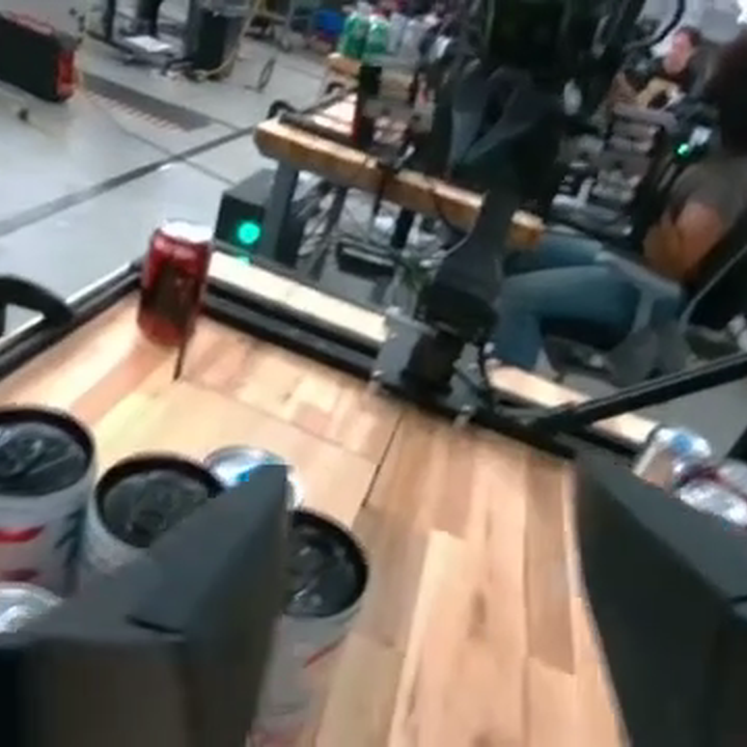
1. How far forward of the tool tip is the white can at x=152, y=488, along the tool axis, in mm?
Approximately 142 mm.
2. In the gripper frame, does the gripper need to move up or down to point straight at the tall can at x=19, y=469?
Move the gripper down.
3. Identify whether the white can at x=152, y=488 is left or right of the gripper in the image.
Left, as far as I can tell.
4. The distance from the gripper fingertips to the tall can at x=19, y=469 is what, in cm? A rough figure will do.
roughly 20 cm
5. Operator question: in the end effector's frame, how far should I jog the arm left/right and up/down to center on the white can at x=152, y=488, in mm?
Shift 91 mm left and 78 mm down.
